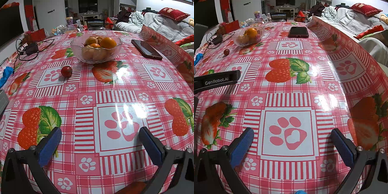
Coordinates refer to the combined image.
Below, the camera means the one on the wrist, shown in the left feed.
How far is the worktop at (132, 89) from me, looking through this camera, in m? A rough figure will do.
0.15 m.
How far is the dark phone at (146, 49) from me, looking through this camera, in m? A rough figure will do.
0.26 m.
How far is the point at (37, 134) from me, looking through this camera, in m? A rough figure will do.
0.11 m.
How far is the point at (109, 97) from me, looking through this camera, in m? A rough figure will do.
0.14 m.
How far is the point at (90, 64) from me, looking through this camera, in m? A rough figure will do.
0.20 m.
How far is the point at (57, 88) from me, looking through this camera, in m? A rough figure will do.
0.16 m.
